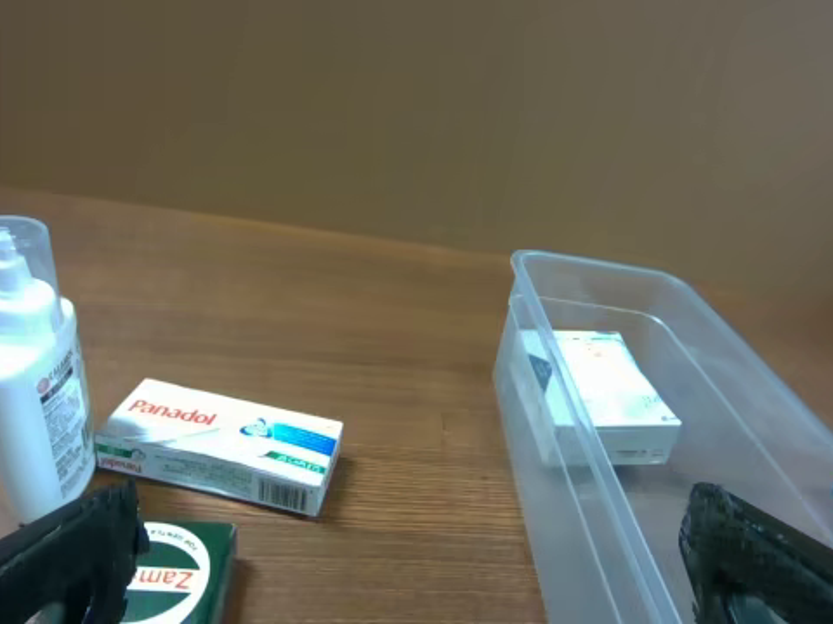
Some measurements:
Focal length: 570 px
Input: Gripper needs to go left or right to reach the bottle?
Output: left
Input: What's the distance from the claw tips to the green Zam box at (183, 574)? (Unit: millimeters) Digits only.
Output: 176
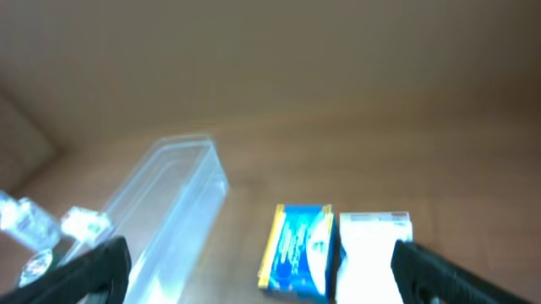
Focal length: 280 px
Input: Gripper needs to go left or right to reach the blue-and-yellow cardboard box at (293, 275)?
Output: right
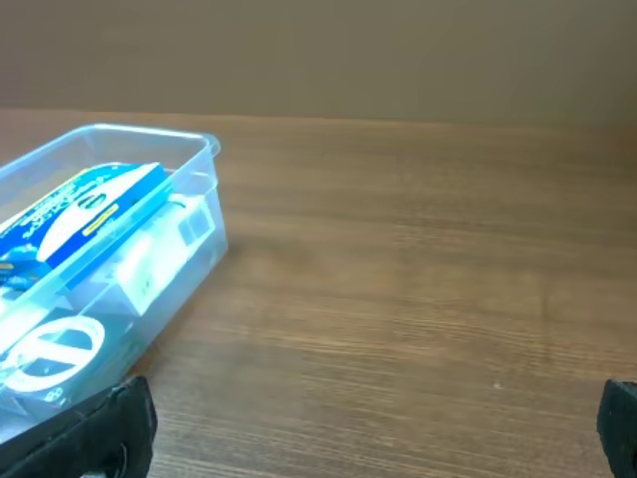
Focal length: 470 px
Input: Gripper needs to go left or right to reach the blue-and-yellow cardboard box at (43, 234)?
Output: left
